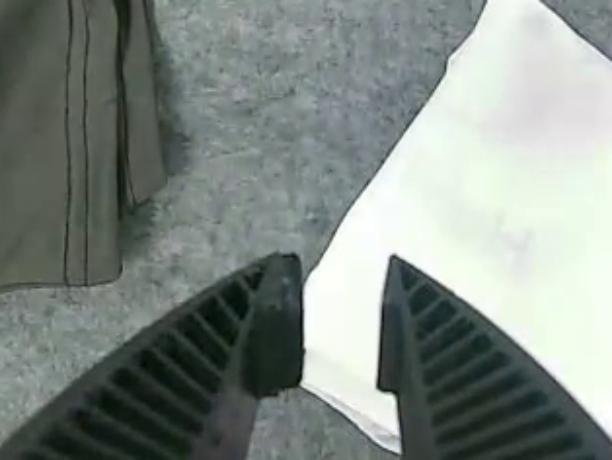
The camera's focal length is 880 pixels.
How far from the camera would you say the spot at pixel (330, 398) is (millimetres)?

Around 321 millimetres.

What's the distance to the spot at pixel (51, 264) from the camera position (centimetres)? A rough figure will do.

Around 31 centimetres.

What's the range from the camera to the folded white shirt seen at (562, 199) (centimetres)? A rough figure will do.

Around 33 centimetres.

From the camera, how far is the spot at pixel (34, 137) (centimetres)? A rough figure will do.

Around 32 centimetres.

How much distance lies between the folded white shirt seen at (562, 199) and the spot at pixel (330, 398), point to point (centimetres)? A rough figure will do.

Around 11 centimetres.

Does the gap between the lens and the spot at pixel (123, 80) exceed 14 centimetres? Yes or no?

Yes.

